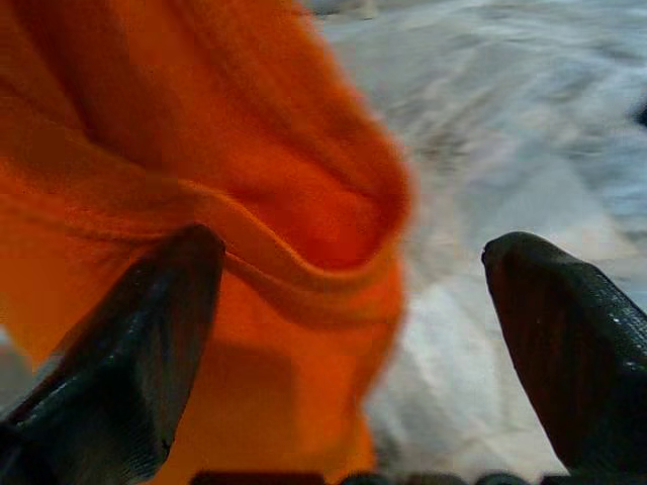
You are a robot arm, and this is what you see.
does the point at (452, 336) exceed 200 centimetres in distance from the camera
=> no
does the point at (586, 432) exceed 4 centimetres in distance from the camera
=> yes
does the point at (168, 262) exceed 4 centimetres in distance from the camera
=> yes
does the point at (170, 210) exceed 12 centimetres in distance from the camera
=> no
does the point at (602, 238) exceed 37 centimetres in distance from the camera
=> yes
does the point at (402, 447) exceed 50 centimetres in distance from the camera
=> yes
